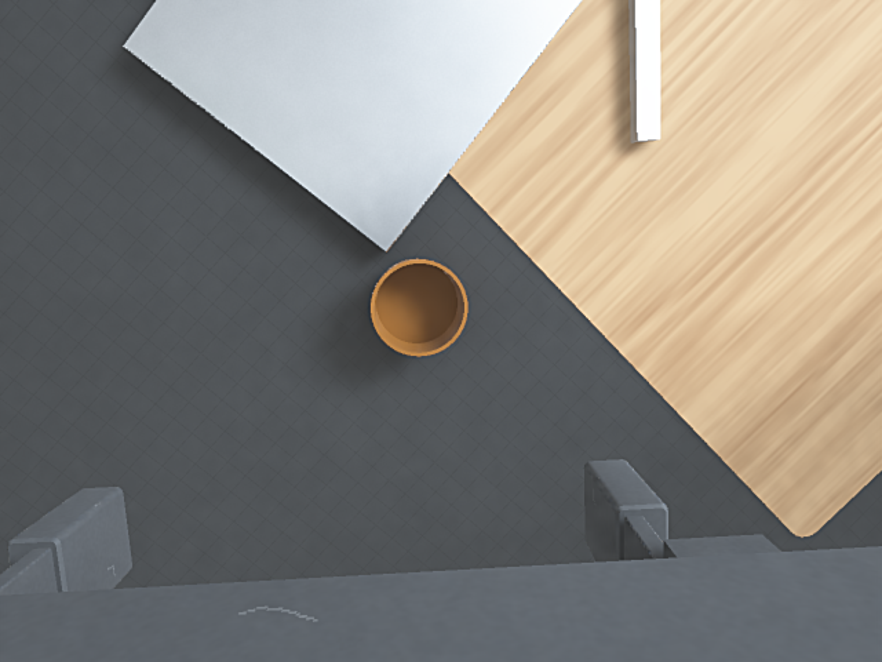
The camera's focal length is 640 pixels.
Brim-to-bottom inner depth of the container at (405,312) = 2.1 cm
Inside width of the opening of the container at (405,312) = 4.1 cm
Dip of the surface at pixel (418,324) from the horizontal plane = 0°
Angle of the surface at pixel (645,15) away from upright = 90°
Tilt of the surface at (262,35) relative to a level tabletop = 0°
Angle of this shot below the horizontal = 80°
